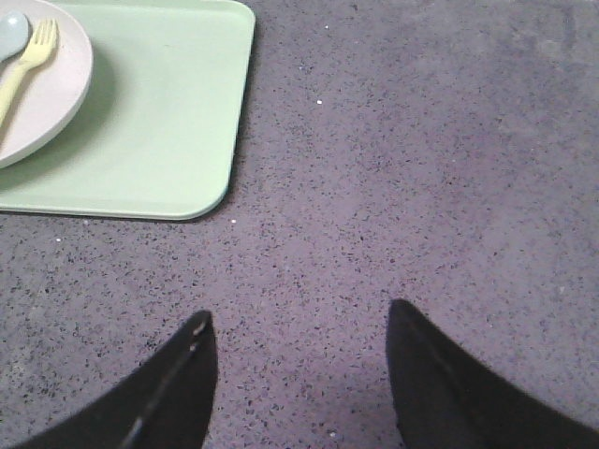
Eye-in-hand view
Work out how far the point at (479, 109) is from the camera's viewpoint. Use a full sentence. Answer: Relative to the camera, the point at (479, 109) sits at a depth of 16.2 in.
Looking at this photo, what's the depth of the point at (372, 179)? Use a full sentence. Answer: The point at (372, 179) has a depth from the camera of 14.3 in.
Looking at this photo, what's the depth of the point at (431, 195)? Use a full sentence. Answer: As far as I can tell, the point at (431, 195) is 14.0 in from the camera.
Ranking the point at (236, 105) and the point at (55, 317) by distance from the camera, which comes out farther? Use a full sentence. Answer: From the camera's viewpoint, the farther of the point at (236, 105) and the point at (55, 317) is the point at (236, 105).
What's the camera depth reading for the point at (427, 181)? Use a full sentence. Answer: In camera coordinates, the point at (427, 181) has a depth of 14.3 in.
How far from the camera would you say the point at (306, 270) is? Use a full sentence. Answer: The distance from the camera to the point at (306, 270) comes out to 12.5 in.
